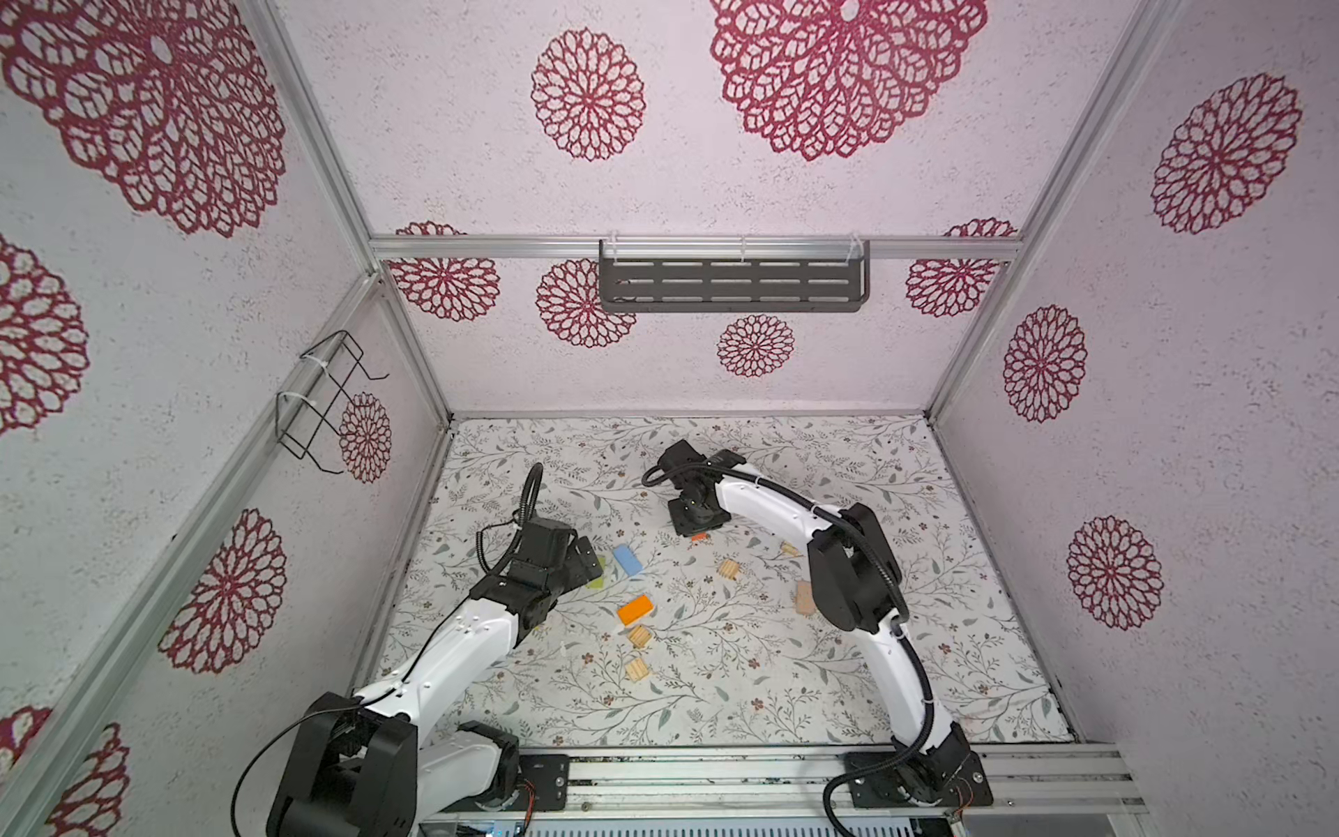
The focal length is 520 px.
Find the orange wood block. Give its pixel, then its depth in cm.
(629, 612), 92.6 cm
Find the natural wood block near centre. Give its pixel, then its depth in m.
(639, 636), 0.884 m
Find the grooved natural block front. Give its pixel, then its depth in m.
(637, 669), 0.851 m
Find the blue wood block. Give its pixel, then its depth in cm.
(630, 561), 98.3 cm
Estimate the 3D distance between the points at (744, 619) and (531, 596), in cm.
43.8
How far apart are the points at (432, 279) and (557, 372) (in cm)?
31.2
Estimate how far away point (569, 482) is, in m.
1.115
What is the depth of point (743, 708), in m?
0.823
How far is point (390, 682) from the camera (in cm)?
46.5
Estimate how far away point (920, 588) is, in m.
0.954
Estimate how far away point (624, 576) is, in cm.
97.5
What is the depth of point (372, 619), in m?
0.968
